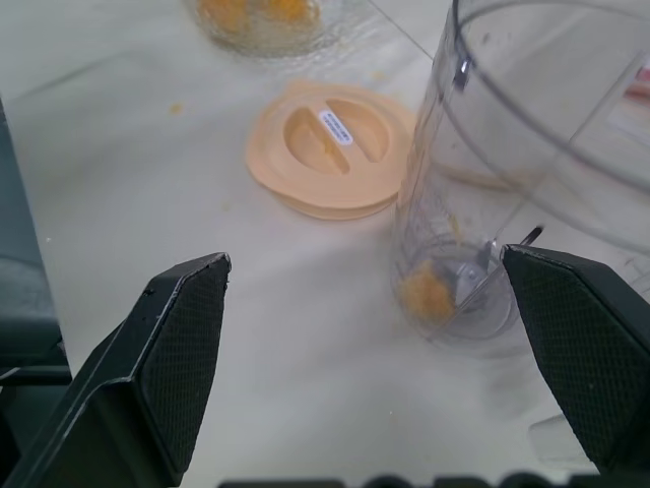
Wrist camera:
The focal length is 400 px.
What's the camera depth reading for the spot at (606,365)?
6.6 cm.

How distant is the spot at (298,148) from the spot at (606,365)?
26.5 cm.

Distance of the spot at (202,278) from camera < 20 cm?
Yes.

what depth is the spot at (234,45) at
38.7 cm.

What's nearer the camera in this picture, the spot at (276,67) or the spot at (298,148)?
The spot at (298,148).

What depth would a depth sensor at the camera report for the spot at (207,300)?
8.5 cm.

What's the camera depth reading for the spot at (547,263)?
8.1 cm.

